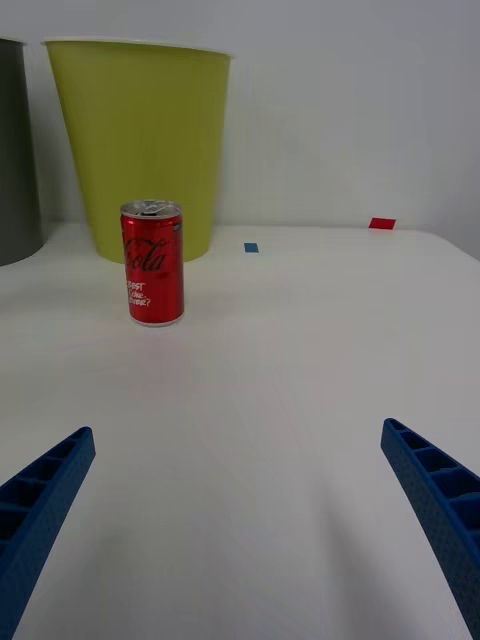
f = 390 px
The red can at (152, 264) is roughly 4.8cm across.
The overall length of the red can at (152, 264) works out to 10.9cm.
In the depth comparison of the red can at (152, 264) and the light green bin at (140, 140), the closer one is the red can.
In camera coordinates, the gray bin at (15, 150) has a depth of 43.1cm.
